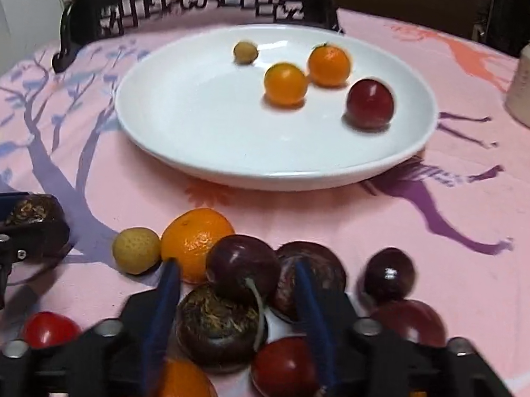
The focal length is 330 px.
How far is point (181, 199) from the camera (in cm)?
20.1
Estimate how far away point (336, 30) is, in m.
0.365
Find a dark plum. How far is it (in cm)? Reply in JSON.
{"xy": [243, 267], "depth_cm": 12.2}
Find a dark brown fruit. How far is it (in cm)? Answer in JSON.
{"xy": [220, 328], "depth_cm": 12.1}
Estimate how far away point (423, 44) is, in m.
0.387
